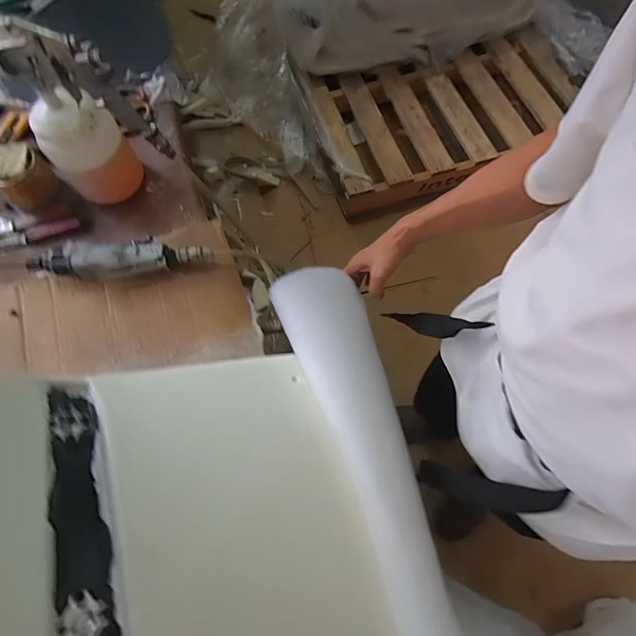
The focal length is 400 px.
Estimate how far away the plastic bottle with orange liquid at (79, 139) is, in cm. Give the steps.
Opposite edges: (41, 94), (119, 203)
True size ≈ 20.3 cm
Size in pixels = √((119 − 41)² + (203 − 94)²) = 134 px
Depth = focal length × true size / size in pixels = 400 × 20.3 / 134 = 60.6 cm
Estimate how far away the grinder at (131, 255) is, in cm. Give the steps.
Opposite edges: (26, 261), (214, 255)
True size ≈ 27.6 cm
Size in pixels = √((214 − 26)² + (261 − 255)²) = 188 px
Depth = focal length × true size / size in pixels = 400 × 27.6 / 188 = 58.7 cm
